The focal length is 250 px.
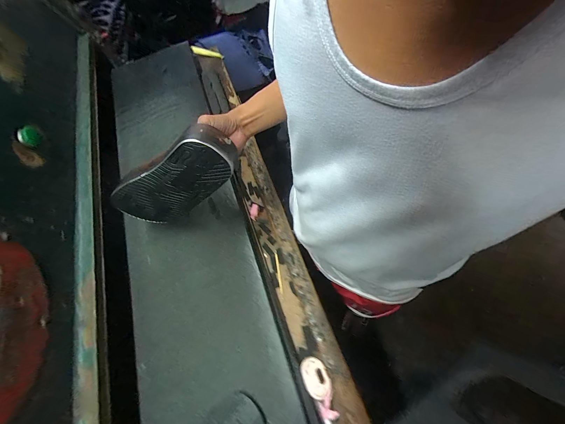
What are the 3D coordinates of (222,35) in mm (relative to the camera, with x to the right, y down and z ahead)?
(-461, -1346, 1894)

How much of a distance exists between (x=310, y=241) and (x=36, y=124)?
1.718 ft

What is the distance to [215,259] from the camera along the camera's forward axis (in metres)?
0.511

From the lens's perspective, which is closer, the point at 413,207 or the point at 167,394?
the point at 413,207

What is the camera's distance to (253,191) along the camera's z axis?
0.616m

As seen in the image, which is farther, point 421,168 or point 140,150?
point 140,150

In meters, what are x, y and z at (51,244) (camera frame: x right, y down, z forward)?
(-0.356, 0.050, 0.382)

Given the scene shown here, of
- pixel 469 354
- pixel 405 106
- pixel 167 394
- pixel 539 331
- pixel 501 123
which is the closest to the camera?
pixel 501 123

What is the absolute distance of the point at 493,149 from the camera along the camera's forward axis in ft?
0.488

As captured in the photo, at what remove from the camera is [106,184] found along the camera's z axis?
0.579m

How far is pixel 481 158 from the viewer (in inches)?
6.10

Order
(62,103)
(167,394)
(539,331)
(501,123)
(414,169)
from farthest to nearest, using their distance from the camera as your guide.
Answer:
1. (62,103)
2. (167,394)
3. (539,331)
4. (414,169)
5. (501,123)

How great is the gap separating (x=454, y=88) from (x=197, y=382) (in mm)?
509

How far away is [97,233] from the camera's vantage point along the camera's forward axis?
0.450 meters

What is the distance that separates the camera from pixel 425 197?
0.658ft

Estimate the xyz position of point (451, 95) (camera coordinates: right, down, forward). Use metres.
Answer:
(0.100, -0.069, 0.147)

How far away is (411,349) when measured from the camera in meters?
1.143

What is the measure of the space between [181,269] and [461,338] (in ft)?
1.656

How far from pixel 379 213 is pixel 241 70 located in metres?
1.954

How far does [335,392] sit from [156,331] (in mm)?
335

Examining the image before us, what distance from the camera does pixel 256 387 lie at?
0.400m

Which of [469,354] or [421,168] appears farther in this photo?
[469,354]

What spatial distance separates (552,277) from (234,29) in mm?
2315
